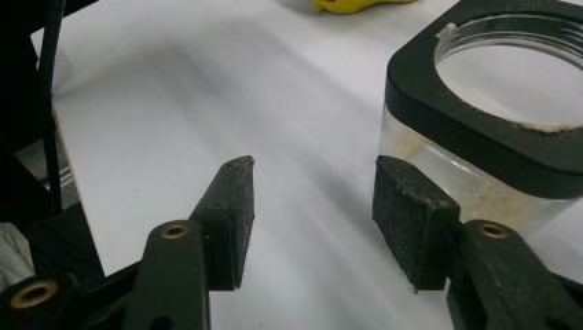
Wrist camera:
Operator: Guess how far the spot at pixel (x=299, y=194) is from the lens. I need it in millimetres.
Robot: approximately 180 mm
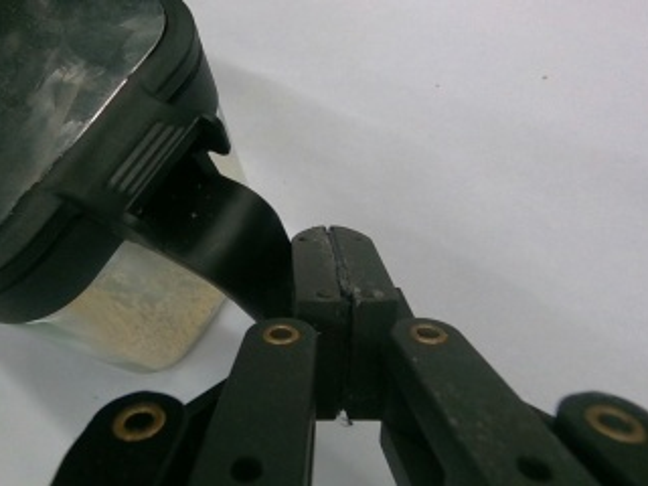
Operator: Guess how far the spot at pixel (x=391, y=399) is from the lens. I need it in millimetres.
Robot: approximately 74 mm
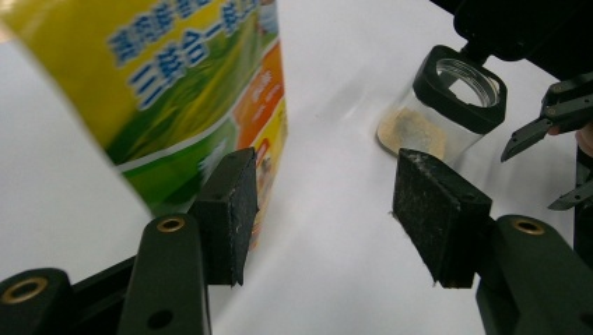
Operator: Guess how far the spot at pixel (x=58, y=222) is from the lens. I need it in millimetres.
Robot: approximately 186 mm
